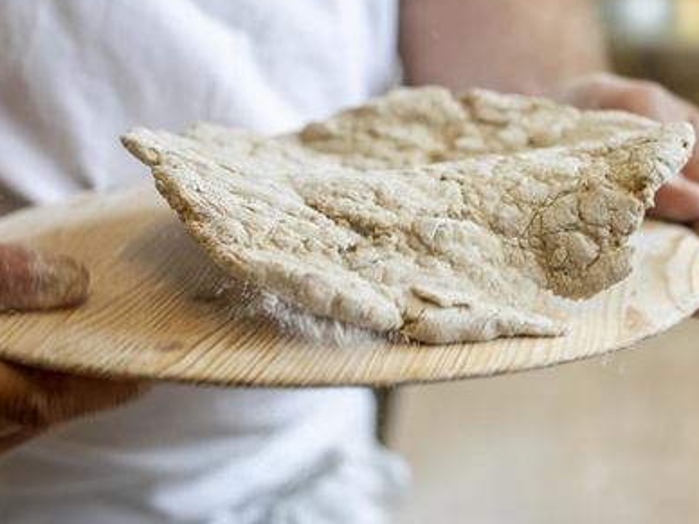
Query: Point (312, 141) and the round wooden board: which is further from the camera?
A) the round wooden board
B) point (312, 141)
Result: B) point (312, 141)
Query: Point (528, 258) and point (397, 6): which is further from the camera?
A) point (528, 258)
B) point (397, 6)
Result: B) point (397, 6)
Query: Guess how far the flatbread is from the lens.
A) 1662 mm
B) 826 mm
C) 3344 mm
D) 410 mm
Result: B) 826 mm
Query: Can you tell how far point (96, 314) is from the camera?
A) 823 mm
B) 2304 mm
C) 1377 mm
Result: A) 823 mm
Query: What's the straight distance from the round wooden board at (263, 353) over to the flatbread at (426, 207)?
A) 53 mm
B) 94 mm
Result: B) 94 mm
